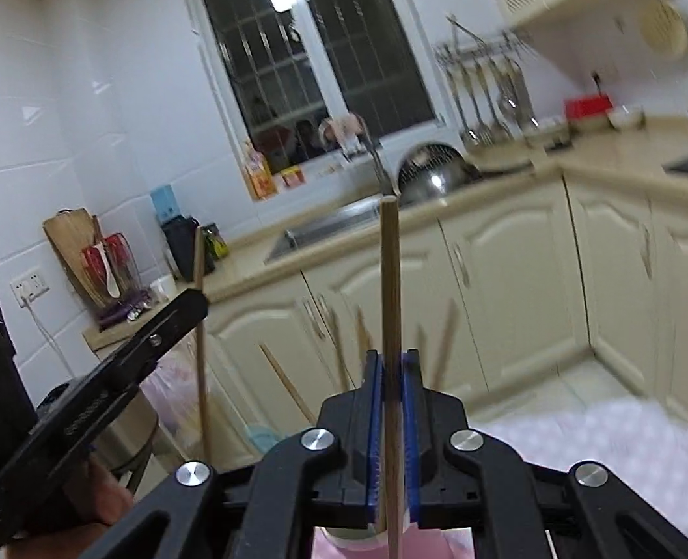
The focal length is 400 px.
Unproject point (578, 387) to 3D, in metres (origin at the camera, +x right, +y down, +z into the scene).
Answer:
(0.843, 0.408, 1.249)

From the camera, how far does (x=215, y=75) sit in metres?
1.572

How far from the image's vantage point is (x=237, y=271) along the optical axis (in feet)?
4.323

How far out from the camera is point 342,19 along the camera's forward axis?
4.993 feet

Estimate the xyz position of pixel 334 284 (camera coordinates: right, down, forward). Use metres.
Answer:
(-0.027, 0.013, 1.206)

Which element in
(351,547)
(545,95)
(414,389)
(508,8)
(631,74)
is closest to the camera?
(414,389)

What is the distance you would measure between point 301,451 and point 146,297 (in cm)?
151.8

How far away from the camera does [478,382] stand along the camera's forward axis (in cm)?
134.6

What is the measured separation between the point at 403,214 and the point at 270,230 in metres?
0.733

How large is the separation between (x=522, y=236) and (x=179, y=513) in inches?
49.61

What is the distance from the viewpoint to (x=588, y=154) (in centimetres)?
108.2

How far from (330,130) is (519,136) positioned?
33.55 inches

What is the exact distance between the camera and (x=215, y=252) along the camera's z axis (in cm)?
163.3

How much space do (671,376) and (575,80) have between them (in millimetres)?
1408

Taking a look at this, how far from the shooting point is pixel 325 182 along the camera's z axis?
169.6cm

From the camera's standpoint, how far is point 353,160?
1590mm

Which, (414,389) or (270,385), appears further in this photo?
(270,385)

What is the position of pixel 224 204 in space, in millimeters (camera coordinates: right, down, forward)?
(-525, -320, 1687)

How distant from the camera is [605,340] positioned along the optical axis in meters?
1.178

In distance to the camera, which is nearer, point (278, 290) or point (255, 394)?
point (278, 290)

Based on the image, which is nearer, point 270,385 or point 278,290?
point 278,290

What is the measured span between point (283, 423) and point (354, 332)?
1.523ft

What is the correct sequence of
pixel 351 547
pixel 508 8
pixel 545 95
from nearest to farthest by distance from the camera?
pixel 351 547, pixel 508 8, pixel 545 95
